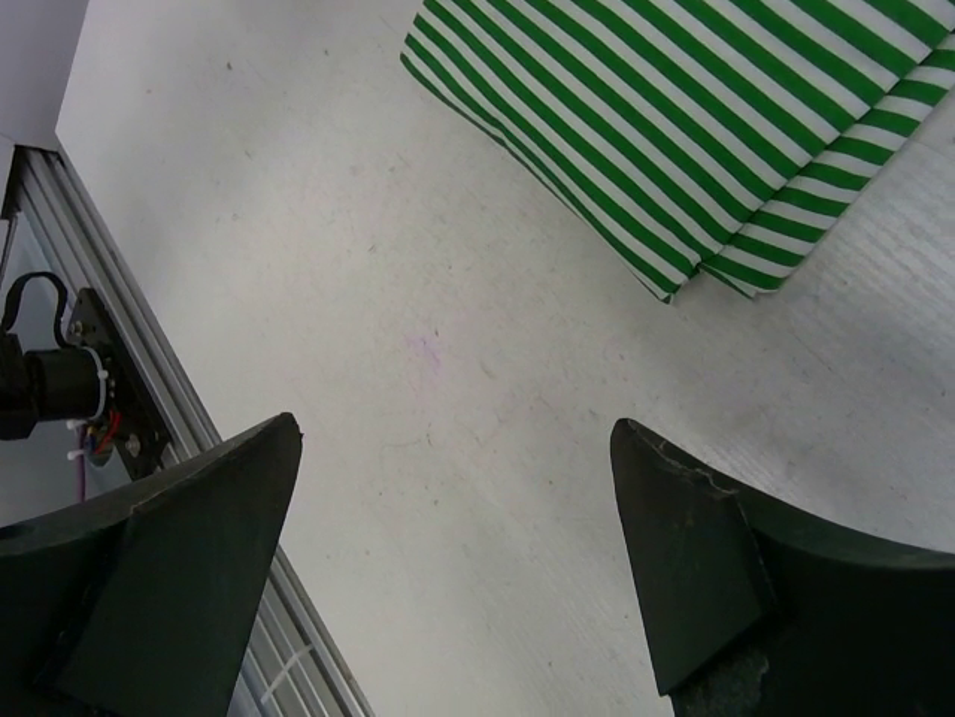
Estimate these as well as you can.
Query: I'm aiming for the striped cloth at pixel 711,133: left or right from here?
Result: right
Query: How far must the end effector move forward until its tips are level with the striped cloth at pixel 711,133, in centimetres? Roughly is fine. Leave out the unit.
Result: 13
